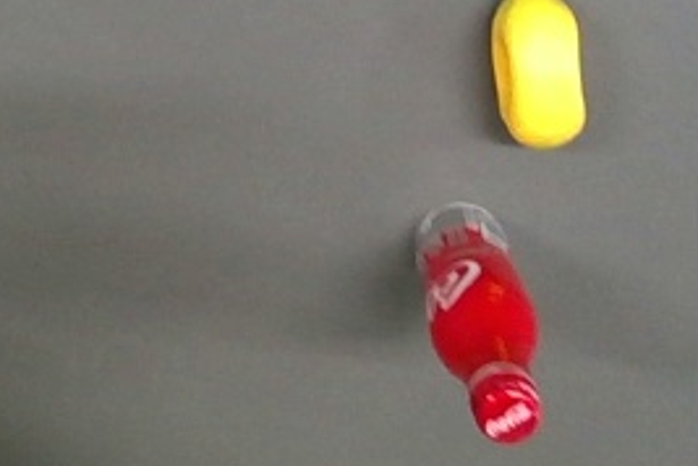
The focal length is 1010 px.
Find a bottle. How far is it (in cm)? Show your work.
Location: (484, 323)
Edges: (432, 344), (531, 303)
Span in pixels = sqrt((531 - 432)^2 + (344 - 303)^2) = 107 px
Actual span: about 5.1 cm
Depth = focal length * actual span / span in pixels = 1010 * 5.1 / 107 = 48.1 cm
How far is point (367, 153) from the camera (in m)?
0.573
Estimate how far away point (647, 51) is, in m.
0.550
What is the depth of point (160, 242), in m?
0.593
